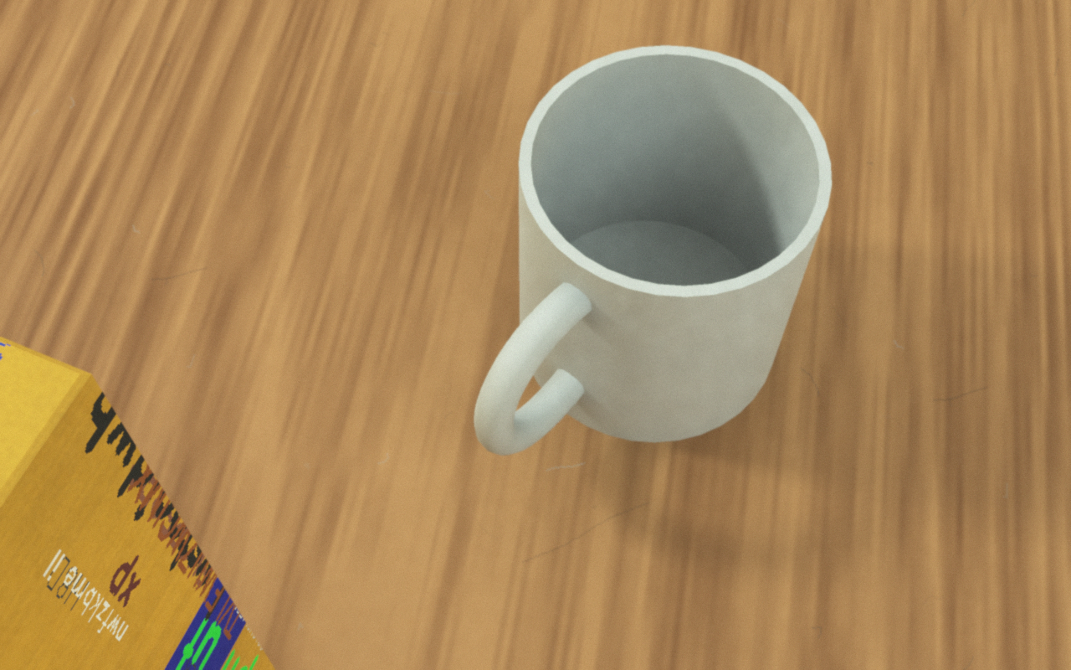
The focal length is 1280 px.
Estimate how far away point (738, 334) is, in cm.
32.2
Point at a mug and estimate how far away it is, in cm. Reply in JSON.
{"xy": [661, 212], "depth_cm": 39.8}
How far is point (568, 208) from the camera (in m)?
0.380
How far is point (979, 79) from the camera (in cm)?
43.8
